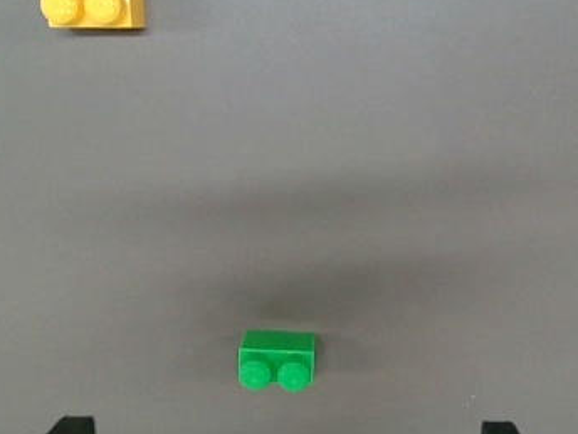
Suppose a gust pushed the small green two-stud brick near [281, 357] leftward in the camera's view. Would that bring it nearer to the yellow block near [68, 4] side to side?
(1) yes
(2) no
1
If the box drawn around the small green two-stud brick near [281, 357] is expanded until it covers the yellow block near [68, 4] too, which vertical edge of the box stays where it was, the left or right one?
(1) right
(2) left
1
